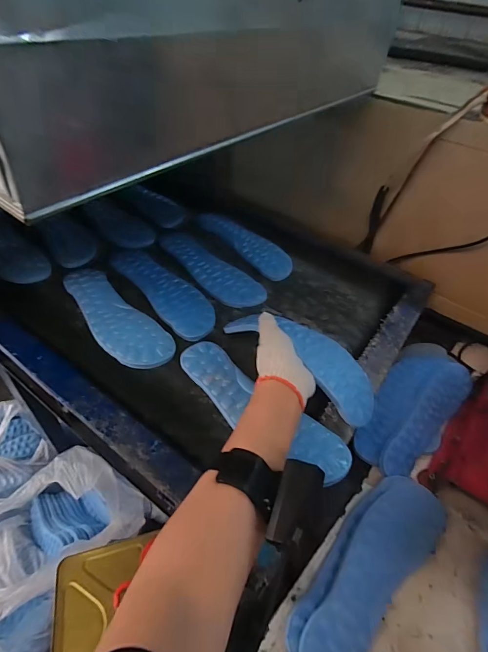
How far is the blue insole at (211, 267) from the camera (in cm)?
69.0
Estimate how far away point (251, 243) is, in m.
0.749
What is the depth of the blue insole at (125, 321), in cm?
58.0
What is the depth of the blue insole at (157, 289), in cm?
63.9
